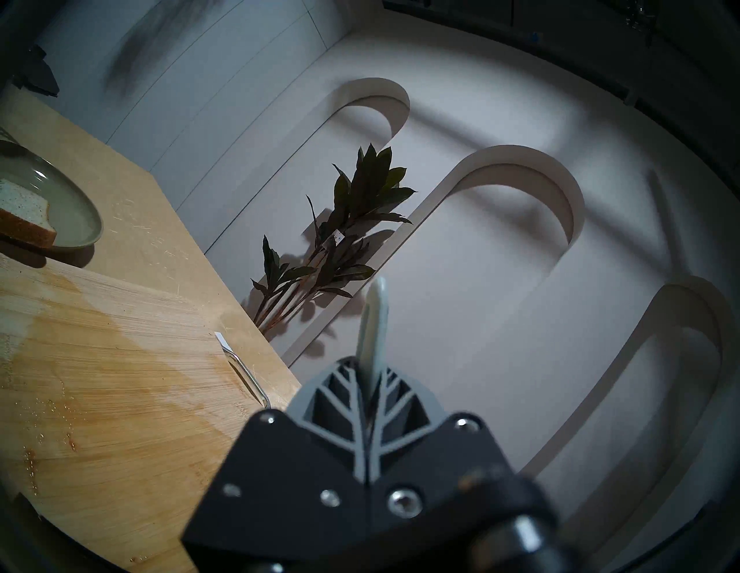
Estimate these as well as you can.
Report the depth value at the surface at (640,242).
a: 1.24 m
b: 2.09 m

a

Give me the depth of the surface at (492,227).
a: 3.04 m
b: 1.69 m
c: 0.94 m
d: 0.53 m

b

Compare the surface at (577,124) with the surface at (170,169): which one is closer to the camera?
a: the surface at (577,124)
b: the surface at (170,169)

a

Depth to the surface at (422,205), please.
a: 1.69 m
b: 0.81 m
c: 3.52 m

a

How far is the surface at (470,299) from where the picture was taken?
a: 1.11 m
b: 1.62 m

b

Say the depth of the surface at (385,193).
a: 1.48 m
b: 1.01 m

a

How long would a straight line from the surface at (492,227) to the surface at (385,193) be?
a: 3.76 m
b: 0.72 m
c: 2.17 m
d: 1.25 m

b

